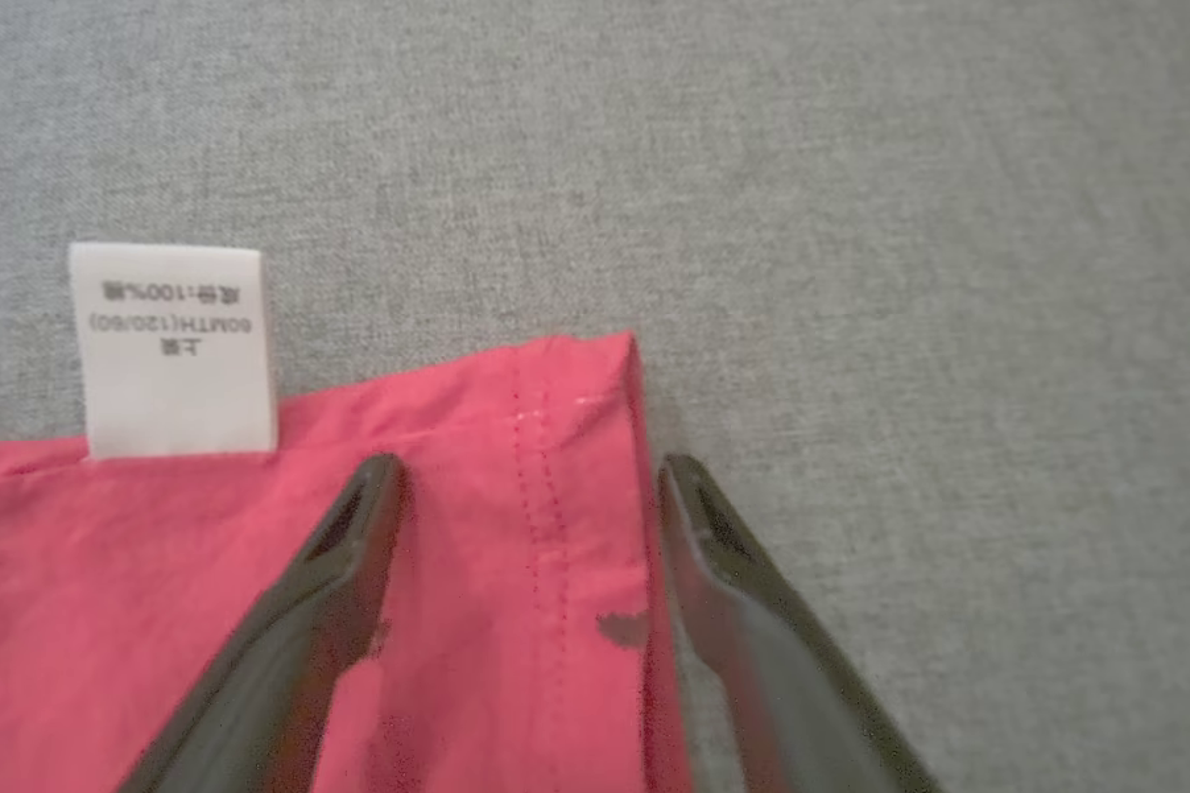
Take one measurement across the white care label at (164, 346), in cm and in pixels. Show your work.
Real size ≈ 2.9 cm
Edge pixels: (79, 351), (267, 342)
Apparent size = √((267 - 79)² + (351 - 342)²) = 188 px
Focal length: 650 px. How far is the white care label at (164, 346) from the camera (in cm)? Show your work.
Distance = focal length · real size / apparent size = 650 · 2.9 / 188 = 10.0 cm
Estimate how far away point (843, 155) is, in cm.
13.8
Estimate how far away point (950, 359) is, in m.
0.126
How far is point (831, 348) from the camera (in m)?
0.126
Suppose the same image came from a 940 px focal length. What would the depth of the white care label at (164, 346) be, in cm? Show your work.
Distance = focal length · real size / apparent size = 940 · 2.9 / 188 = 14.5 cm
